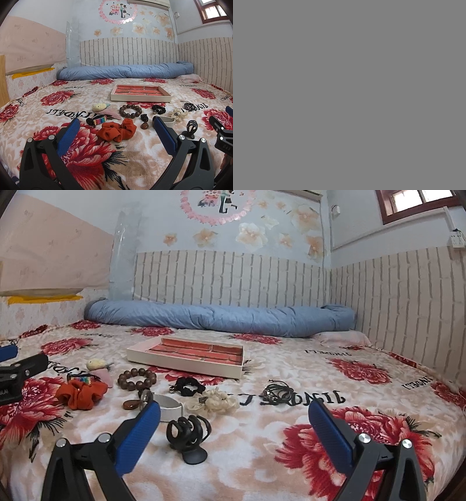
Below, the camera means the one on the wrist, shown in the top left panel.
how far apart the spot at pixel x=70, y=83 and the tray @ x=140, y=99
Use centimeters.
Around 85.5 centimeters

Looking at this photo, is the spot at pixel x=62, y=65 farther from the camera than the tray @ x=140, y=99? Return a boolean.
True

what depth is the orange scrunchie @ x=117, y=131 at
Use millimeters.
Around 202 millimeters

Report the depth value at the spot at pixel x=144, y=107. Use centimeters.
Around 39.4 centimeters

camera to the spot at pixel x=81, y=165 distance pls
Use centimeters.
Around 12.8 centimeters

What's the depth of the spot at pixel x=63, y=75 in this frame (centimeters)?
Around 106.2 centimeters

